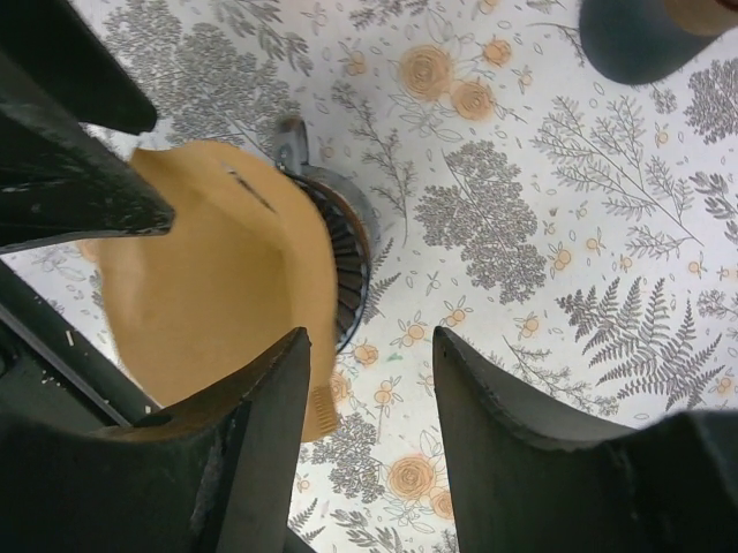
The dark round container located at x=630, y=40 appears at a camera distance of 29.9 cm.
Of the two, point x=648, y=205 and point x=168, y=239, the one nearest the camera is point x=168, y=239.
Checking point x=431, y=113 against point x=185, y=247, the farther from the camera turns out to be point x=431, y=113.
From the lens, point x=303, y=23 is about 32.8 cm away.
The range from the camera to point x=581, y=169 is 35.0 cm.
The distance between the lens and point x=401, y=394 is 37.3 cm.
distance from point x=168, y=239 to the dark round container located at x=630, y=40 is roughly 31.6 cm
